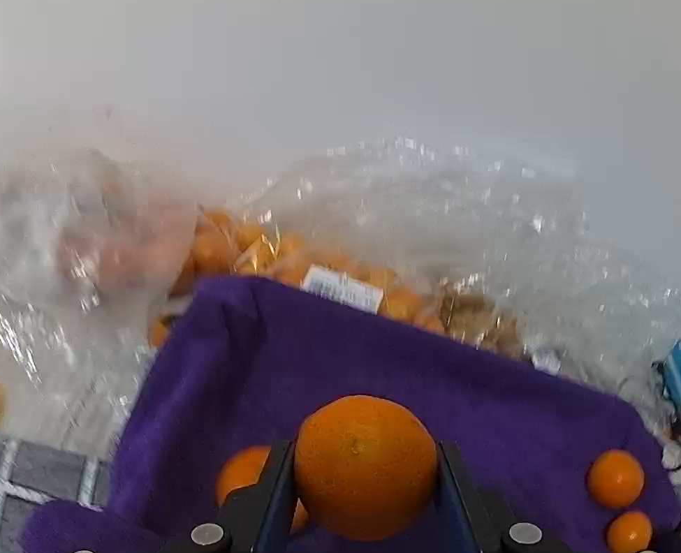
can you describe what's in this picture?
a gripper holds an orange fruit over a purple cloth with a few more orange fruits on it, with clear plastic bags of stuff behind it against a pale wall.
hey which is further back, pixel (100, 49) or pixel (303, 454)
Pixel (100, 49).
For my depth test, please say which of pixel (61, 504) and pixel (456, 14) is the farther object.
Pixel (456, 14).
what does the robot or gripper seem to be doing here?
picking up or moving a round fruit
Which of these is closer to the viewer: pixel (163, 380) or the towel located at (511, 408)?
Pixel (163, 380).
